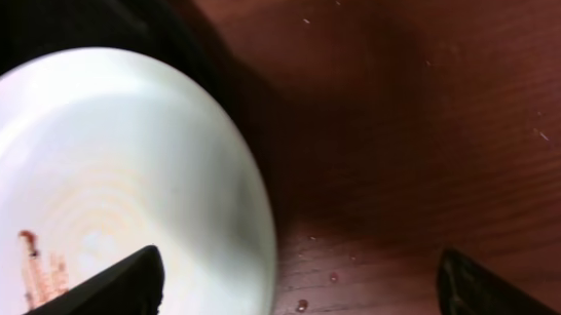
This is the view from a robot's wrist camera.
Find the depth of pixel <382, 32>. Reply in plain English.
As far as I can tell, pixel <382, 32> is 17.6 centimeters from the camera.

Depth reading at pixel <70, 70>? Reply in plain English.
Pixel <70, 70> lies at roughly 15.5 centimeters from the camera.

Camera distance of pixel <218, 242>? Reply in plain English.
The distance between the camera and pixel <218, 242> comes out to 14.4 centimeters.

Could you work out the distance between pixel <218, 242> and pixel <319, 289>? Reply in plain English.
From pixel <218, 242> to pixel <319, 289> it is 5.7 centimeters.

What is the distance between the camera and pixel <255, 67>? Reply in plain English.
In this image, the depth of pixel <255, 67> is roughly 18.0 centimeters.

